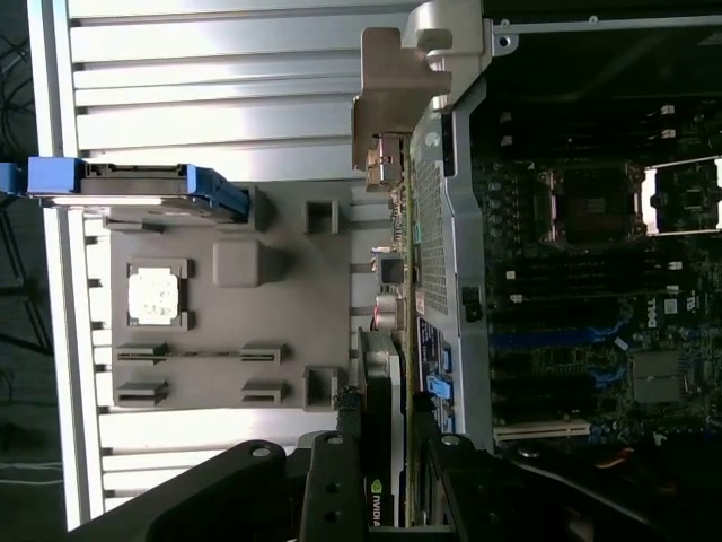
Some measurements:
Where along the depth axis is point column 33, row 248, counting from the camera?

48.9 inches

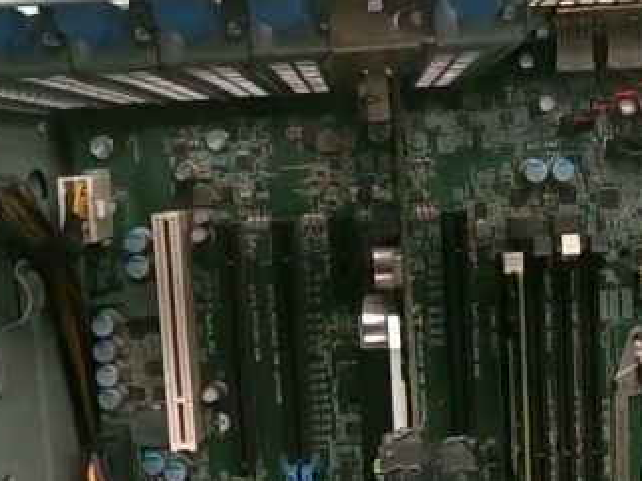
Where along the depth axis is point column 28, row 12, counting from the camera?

6.9 inches

